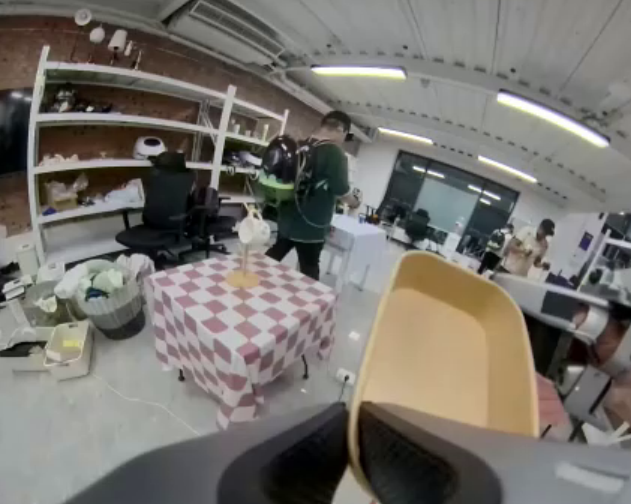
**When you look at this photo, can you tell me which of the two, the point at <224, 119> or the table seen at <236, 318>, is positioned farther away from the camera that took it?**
the point at <224, 119>

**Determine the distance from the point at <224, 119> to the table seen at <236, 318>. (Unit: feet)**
8.7 ft

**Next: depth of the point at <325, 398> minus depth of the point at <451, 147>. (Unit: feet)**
-12.4 ft

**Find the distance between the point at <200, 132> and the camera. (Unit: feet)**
9.3 ft

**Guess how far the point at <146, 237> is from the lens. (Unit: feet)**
5.7 ft

